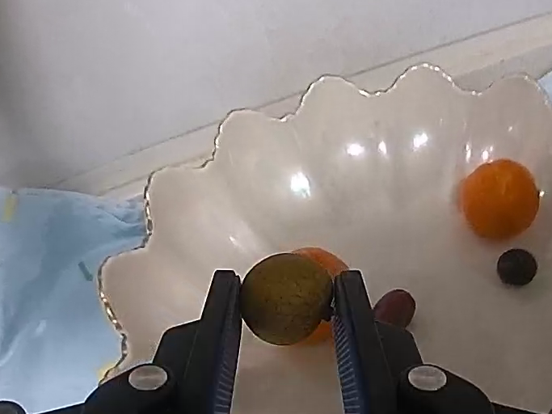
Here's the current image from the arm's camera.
Prompt: Numbering the items starting from the image's right edge, which gets number 1, the round olive-green fruit at (286,298) or the darker round grape at (516,266)?
Response: The darker round grape

Prompt: To shove the darker round grape at (516,266) toward the middle of the image, which side of it do you press on, right or left?
Response: Right

Prompt: Moving the white scalloped bowl at (373,159) which way, left or right, would make it less off-centre in the picture?
Response: Left

